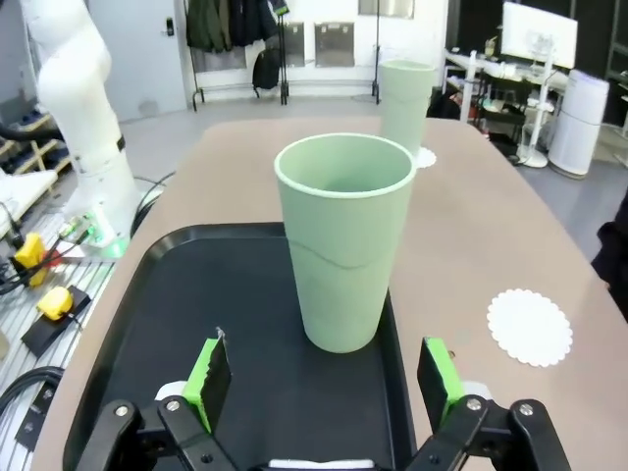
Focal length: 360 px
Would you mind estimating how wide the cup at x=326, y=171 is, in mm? Close to 71mm.
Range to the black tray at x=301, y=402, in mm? 255mm from the camera.
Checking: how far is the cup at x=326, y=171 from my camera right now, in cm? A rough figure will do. Around 25cm.
